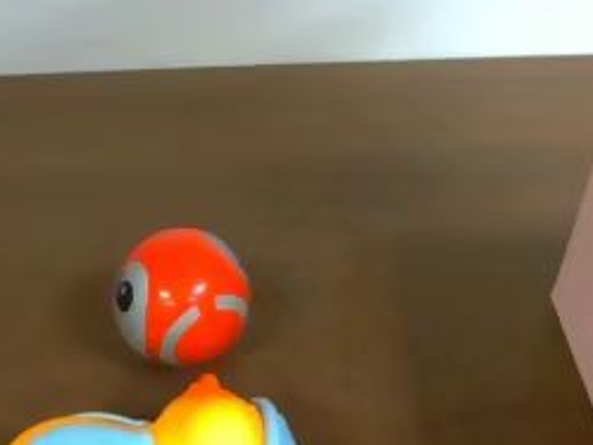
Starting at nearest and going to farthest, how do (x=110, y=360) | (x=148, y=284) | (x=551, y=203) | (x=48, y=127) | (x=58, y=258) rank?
(x=148, y=284) < (x=110, y=360) < (x=58, y=258) < (x=551, y=203) < (x=48, y=127)

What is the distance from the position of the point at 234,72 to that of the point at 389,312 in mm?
301

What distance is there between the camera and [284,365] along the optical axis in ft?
1.120

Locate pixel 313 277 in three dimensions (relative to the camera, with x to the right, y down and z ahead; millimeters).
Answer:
(8, 29, 397)

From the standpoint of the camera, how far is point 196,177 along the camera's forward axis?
1.566 ft

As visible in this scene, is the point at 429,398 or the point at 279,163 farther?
the point at 279,163

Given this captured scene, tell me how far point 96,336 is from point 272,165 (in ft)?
0.601

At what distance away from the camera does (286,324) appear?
1.198ft

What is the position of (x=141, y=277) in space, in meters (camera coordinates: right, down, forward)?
(-0.063, 0.022, 0.309)

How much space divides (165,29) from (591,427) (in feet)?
1.421

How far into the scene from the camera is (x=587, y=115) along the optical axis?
0.566 metres

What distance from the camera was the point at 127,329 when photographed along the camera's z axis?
316mm

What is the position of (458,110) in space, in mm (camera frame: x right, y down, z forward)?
(115, -79, 568)

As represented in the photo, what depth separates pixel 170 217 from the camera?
440 mm

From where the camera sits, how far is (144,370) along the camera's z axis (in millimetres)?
337

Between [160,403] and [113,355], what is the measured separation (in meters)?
0.038

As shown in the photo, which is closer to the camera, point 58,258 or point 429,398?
point 429,398

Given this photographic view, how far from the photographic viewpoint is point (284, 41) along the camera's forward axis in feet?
2.052

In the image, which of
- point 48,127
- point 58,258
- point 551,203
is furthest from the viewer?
point 48,127

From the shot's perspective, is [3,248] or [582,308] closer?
[582,308]

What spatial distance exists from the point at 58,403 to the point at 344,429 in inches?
4.74

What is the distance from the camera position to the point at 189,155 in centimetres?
50.0

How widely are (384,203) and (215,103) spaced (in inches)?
6.72
